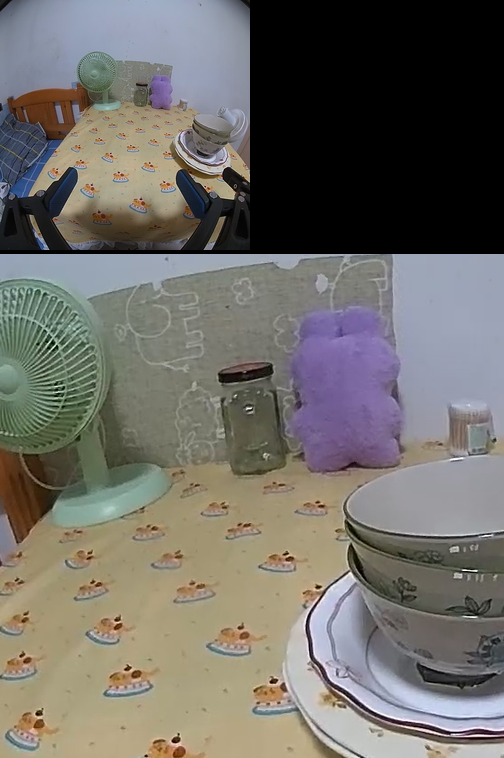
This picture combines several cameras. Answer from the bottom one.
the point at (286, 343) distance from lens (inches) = 31
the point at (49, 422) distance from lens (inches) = 25
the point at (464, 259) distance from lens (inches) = 27
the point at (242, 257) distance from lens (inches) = 29
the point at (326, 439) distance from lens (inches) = 28
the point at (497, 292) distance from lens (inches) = 28
